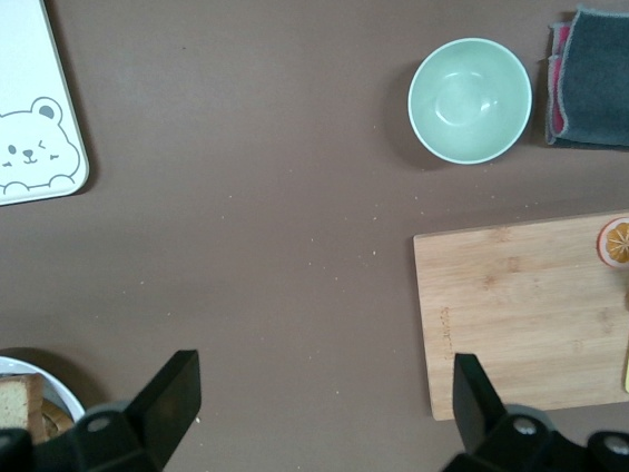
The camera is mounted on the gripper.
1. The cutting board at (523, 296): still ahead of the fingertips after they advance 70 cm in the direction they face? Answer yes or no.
no
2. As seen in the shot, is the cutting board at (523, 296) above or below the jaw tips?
above
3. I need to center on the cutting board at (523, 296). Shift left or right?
right
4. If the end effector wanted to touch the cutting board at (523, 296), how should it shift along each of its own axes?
right: 20.4 cm, then down: 8.2 cm, then forward: 32.2 cm
